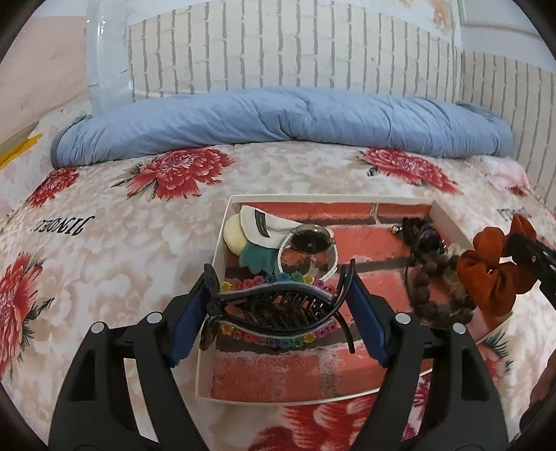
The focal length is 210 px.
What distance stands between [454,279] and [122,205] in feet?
1.72

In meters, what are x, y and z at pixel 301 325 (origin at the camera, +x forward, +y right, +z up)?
(0.093, 0.011, -0.050)

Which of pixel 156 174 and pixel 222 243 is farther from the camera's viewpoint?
pixel 156 174

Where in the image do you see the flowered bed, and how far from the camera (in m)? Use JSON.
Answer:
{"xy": [104, 222], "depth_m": 0.283}

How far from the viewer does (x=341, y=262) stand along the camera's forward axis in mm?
232

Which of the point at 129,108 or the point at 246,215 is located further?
the point at 129,108

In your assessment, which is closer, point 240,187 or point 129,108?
point 240,187

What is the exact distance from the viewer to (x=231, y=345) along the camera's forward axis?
0.15 meters

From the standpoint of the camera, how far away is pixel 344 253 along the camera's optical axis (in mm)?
243

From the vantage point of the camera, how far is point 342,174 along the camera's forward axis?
0.42m

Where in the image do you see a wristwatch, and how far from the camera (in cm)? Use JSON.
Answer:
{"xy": [308, 257], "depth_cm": 23.7}

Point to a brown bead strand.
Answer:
[434, 278]

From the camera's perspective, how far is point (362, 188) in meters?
0.37

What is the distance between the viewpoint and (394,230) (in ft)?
0.88

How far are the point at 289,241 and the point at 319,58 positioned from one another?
3.072 feet

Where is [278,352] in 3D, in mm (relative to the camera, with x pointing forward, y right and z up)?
(152, 1, -108)

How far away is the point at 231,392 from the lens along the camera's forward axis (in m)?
0.12

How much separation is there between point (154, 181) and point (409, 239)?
46.2cm

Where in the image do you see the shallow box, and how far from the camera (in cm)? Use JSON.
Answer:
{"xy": [221, 245], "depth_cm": 21.4}

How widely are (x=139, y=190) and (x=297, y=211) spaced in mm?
317

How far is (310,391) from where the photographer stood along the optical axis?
12.5 centimetres
